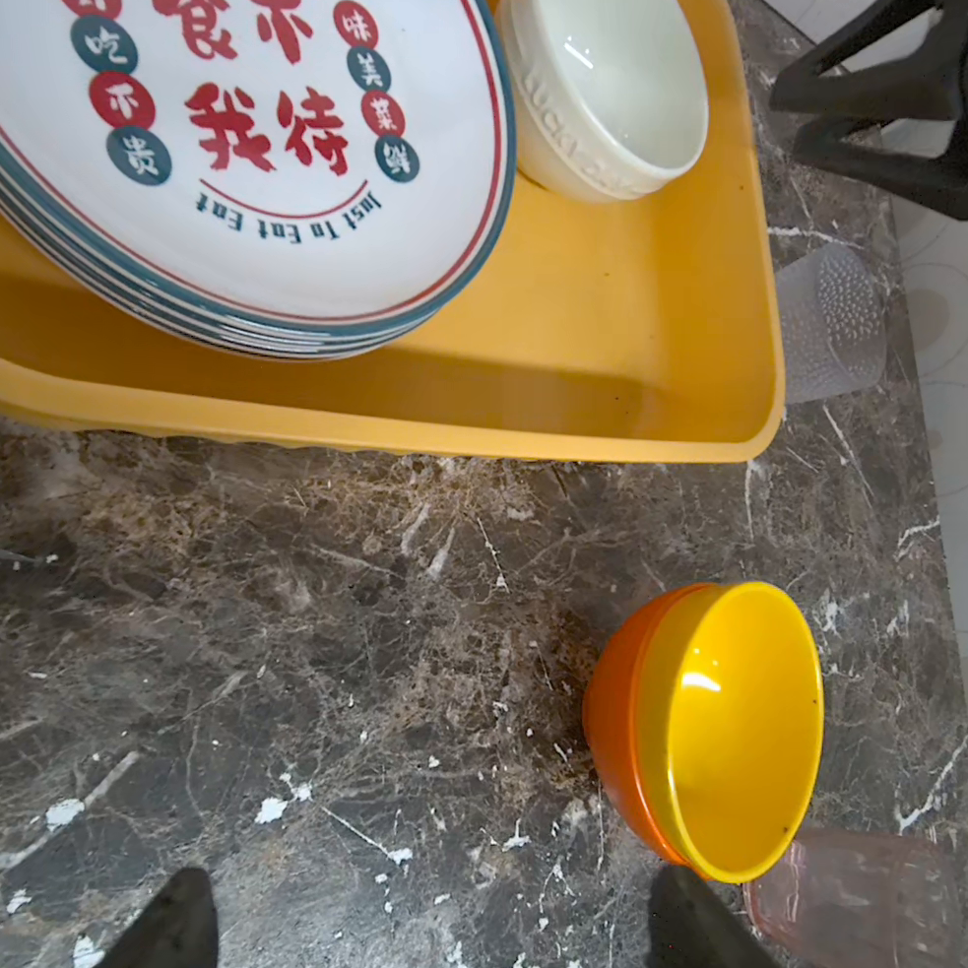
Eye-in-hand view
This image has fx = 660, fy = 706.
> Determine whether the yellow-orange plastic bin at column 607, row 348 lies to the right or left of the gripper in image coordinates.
right
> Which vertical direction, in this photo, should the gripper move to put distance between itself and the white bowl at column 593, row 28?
down
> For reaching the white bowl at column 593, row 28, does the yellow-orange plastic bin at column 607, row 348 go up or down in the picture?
up
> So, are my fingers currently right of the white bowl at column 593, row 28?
no
